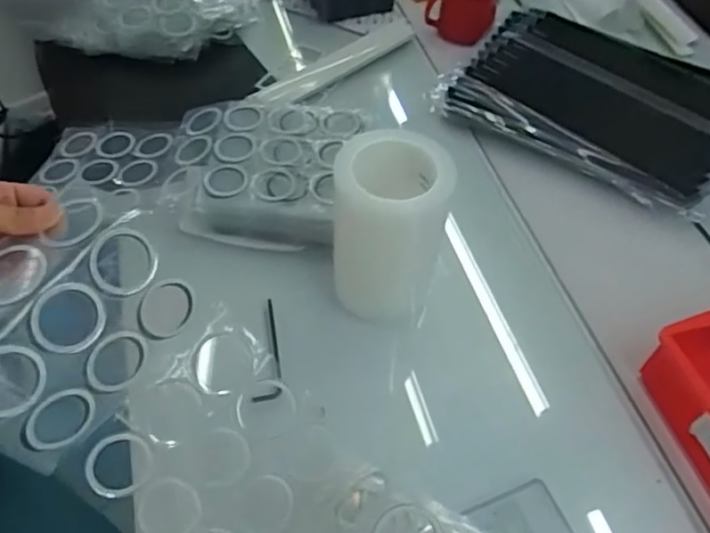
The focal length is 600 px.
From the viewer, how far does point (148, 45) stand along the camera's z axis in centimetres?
91.6

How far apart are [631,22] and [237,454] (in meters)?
0.94

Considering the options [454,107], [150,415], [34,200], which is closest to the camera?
[34,200]

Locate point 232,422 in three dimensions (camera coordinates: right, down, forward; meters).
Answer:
(-0.107, 0.137, 0.526)

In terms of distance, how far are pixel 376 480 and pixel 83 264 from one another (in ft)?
0.93

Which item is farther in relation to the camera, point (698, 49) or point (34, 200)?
point (698, 49)

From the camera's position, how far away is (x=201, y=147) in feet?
2.50

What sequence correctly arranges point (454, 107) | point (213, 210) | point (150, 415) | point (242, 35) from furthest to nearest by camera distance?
point (242, 35)
point (454, 107)
point (213, 210)
point (150, 415)

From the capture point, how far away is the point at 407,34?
39.14 inches

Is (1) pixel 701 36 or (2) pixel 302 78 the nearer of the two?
(2) pixel 302 78

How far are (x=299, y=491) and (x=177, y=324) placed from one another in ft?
0.57

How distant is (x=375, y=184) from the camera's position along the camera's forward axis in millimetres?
606

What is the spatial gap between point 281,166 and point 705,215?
0.53 m

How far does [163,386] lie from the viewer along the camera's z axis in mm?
510

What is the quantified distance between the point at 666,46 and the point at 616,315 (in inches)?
21.53

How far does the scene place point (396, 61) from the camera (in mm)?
965

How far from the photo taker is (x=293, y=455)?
0.52 metres

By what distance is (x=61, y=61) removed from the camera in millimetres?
967

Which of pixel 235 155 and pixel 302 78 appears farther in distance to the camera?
pixel 302 78

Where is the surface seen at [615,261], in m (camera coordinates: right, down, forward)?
(0.342, -0.006, 0.788)

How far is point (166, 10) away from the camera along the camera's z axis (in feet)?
2.99

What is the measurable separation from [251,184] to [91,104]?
47.4 cm

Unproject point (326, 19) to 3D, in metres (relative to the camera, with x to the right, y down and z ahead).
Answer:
(-0.049, -0.428, 1.037)
